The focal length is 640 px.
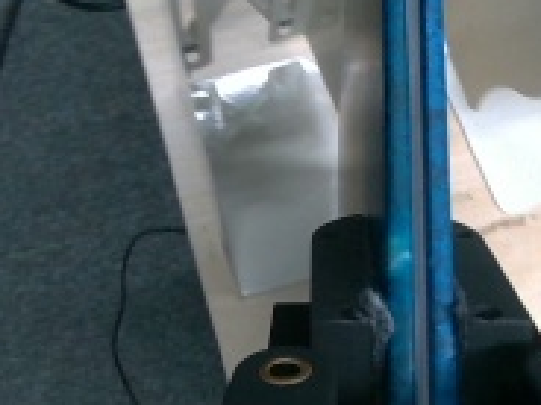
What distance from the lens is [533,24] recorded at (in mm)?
294

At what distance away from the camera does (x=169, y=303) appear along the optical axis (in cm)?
99.3

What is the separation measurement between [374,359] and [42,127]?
1.050 metres

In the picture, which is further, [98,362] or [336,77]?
[98,362]

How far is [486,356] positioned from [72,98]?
1.065 metres

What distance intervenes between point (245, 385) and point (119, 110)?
3.406ft

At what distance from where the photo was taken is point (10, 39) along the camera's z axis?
1.086 metres

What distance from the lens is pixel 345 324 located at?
7.8 cm

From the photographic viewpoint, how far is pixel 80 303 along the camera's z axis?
987 millimetres

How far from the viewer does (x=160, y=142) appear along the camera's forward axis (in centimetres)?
105.6

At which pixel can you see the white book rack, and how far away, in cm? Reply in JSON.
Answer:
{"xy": [533, 36], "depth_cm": 29.6}

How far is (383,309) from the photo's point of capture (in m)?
0.081

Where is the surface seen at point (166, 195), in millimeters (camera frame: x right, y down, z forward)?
(-163, -11, 1035)

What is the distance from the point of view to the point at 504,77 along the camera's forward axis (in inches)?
13.15

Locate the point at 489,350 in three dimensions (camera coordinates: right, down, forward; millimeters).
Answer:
(27, 18, 75)

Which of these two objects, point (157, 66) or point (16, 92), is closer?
point (157, 66)

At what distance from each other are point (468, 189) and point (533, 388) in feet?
1.112

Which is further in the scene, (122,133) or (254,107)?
(122,133)

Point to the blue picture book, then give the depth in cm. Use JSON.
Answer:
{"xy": [416, 95], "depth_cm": 8.5}
